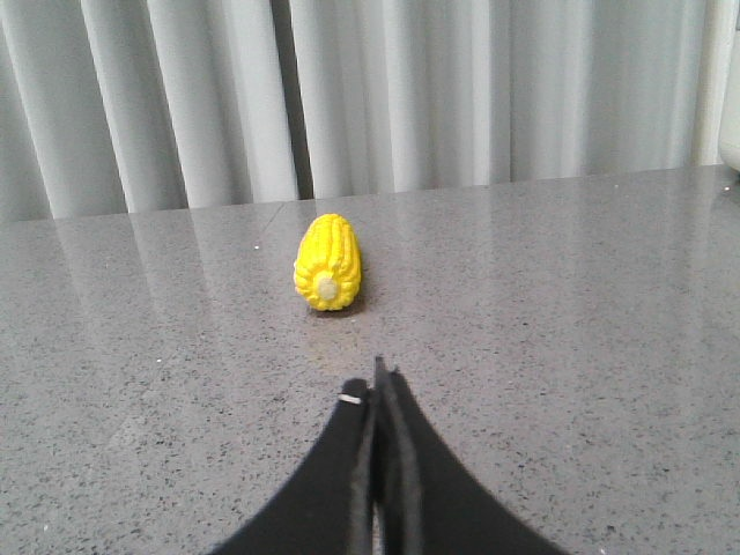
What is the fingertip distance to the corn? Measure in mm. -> 293 millimetres, roughly.
